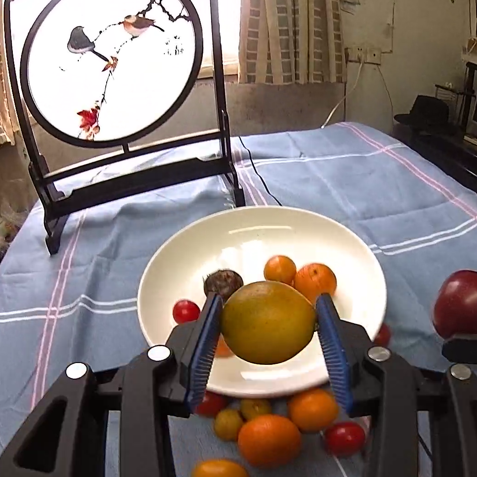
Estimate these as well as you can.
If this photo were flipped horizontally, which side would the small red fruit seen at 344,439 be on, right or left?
left
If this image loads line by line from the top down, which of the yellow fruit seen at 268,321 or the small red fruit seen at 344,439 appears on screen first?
the yellow fruit
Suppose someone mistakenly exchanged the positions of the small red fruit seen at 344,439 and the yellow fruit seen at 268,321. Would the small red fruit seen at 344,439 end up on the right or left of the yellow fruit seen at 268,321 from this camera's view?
left
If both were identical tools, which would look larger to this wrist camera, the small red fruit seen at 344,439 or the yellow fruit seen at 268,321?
the yellow fruit
